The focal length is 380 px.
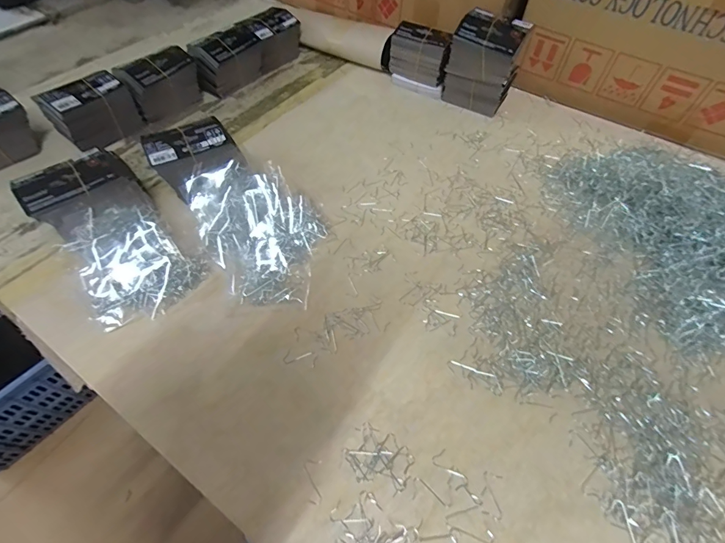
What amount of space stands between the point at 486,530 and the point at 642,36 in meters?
0.70

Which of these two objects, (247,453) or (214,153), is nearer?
(247,453)

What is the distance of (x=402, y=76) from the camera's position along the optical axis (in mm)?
679

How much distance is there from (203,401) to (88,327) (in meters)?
0.15

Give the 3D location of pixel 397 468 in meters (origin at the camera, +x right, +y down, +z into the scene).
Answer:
(0.032, 0.176, 0.345)

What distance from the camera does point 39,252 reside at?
0.46 metres

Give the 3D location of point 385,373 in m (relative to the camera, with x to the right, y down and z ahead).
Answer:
(0.023, 0.102, 0.387)

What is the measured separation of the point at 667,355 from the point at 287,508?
418 millimetres

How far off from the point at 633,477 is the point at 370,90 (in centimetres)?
65.9

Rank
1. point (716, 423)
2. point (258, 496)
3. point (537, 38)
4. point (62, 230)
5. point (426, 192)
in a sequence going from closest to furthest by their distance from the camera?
point (258, 496)
point (716, 423)
point (62, 230)
point (426, 192)
point (537, 38)

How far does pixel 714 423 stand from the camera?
0.37m

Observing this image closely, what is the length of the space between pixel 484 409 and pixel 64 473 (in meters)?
1.06

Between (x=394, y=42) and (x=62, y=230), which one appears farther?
(x=394, y=42)

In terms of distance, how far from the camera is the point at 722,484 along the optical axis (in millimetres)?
345

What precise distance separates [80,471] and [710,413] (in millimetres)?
1215

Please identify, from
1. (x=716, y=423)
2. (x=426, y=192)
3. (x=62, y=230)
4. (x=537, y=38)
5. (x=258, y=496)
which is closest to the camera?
(x=258, y=496)

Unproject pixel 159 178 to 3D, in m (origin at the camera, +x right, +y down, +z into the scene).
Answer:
(-0.287, -0.133, 0.537)

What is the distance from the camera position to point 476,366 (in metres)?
0.40

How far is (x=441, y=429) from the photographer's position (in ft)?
1.19

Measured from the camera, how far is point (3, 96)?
0.50 metres

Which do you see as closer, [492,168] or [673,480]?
[673,480]

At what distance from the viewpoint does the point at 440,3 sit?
0.69m

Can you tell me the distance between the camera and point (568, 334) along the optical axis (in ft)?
1.38
